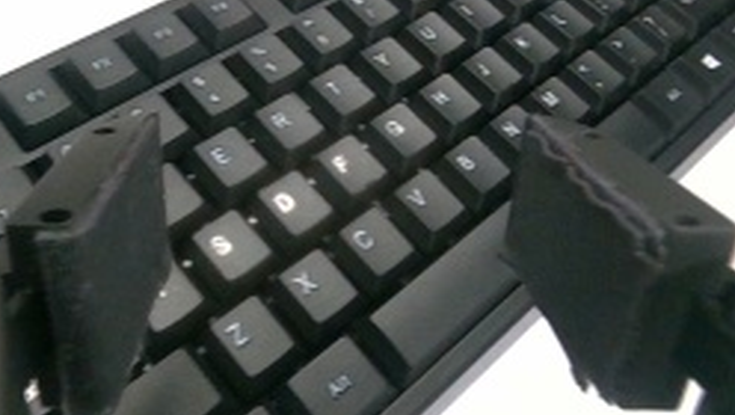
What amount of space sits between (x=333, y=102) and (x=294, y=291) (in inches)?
2.15

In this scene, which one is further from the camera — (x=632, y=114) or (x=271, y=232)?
(x=632, y=114)

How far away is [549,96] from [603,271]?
111mm

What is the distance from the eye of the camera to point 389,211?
0.162 m

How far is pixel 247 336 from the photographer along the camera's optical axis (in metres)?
0.133

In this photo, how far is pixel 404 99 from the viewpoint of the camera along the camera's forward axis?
0.601 ft

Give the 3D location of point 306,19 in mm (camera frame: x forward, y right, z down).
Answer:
(182, -18, -53)

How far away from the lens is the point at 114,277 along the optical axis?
0.273ft

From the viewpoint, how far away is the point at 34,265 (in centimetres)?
7.3

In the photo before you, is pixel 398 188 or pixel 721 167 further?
pixel 721 167

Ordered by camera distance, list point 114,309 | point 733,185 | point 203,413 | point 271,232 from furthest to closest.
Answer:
point 733,185
point 271,232
point 203,413
point 114,309

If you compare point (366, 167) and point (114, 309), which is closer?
point (114, 309)

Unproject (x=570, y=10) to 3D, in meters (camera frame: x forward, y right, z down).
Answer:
(0.211, 0.063, -0.062)

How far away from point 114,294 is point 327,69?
0.366ft

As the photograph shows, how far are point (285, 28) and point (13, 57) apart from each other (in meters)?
0.079

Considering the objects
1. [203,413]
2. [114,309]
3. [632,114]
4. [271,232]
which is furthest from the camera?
[632,114]

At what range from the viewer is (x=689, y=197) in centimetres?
8.8

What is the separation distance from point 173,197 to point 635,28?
6.28 inches

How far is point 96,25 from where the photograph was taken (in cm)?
19.0

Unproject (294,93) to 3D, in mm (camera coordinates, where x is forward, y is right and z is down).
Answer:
(174, -20, -31)

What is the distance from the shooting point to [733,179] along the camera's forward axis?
0.220 m

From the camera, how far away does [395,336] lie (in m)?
0.142

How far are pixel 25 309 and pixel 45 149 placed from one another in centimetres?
8.5
